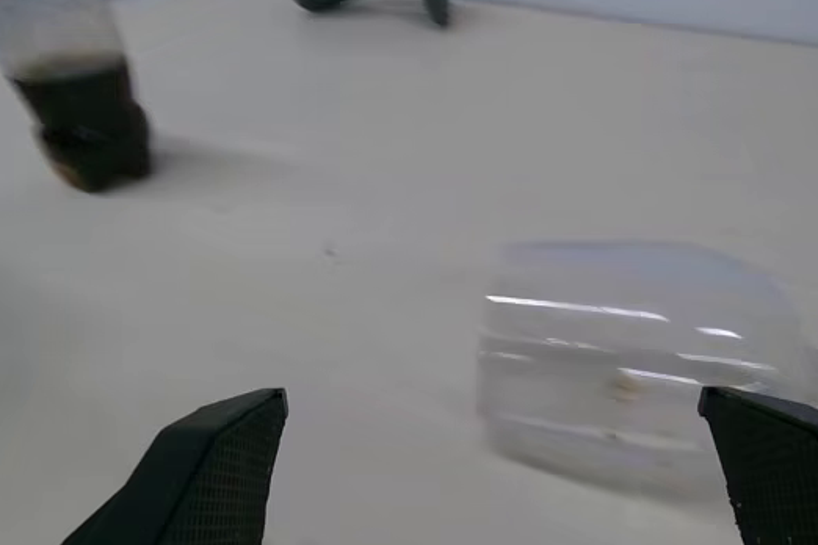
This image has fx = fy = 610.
Before the grasp: does the dark drink fit within a 0.02 metres grip aperture?
No
Distance of the bottle located at column 49, row 21 from the lens?
0.295 metres
how far is the bottle located at column 49, row 21 from the dark drink located at column 90, row 118 in real life
0.048 metres
